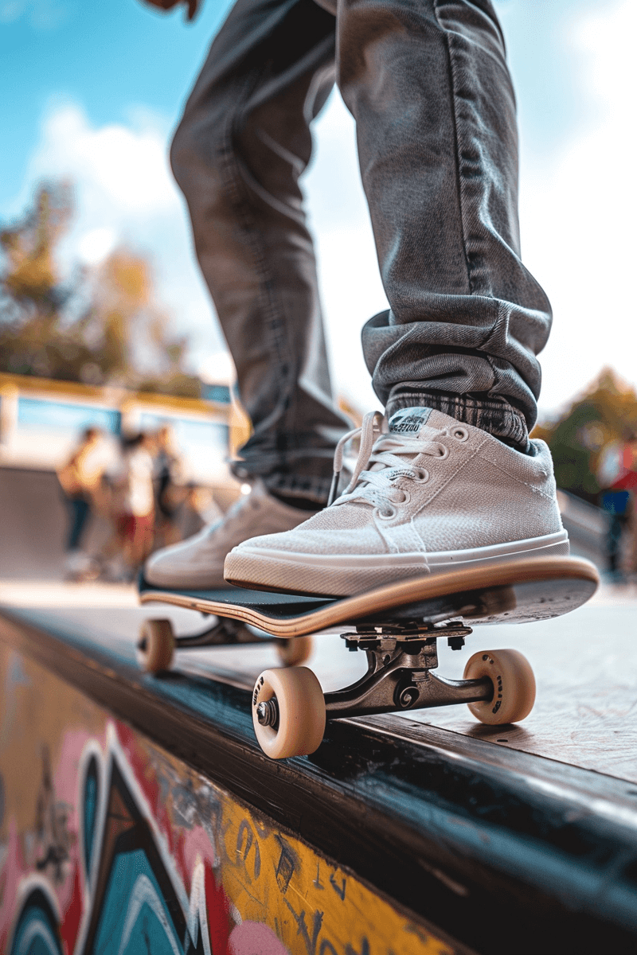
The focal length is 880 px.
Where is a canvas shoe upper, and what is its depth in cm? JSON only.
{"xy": [413, 511], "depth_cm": 63.0}
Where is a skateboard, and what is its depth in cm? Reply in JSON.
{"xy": [382, 637], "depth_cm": 64.3}
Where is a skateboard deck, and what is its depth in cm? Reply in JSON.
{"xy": [407, 598], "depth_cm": 55.0}
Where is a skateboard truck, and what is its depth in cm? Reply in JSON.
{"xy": [396, 673], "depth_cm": 64.2}
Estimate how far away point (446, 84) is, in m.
0.68
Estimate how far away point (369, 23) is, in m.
0.70
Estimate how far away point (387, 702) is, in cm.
63.3
